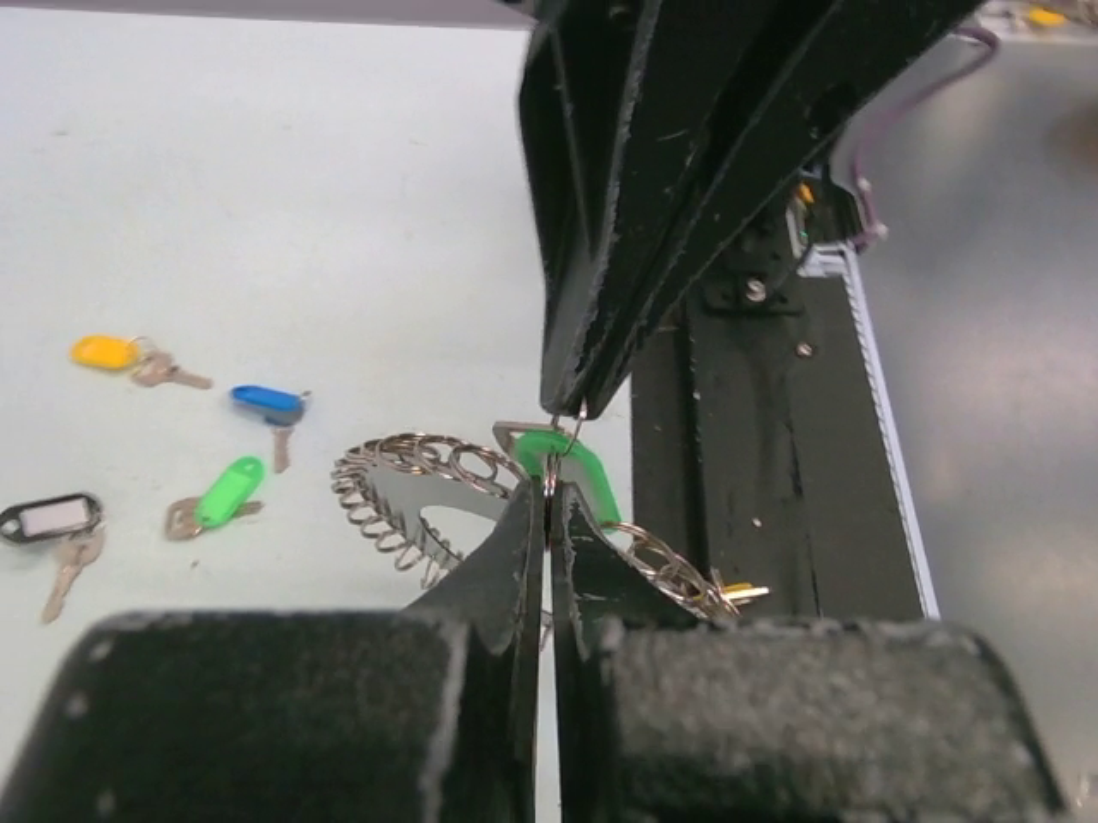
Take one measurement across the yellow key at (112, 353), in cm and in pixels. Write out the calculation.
Physical span ~ 4.5 cm
Endpoints: (73, 347), (139, 358)
Span in pixels = sqrt((139 - 73)**2 + (358 - 347)**2) = 67 px
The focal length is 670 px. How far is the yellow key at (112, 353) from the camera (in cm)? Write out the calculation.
Distance = focal length * physical span / span in pixels = 670 * 4.5 / 67 = 45.0 cm
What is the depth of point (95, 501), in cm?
38.3
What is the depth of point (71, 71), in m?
0.584
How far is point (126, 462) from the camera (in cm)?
40.3
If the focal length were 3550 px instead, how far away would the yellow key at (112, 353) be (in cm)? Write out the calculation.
Distance = focal length * physical span / span in pixels = 3550 * 4.5 / 67 = 238.4 cm
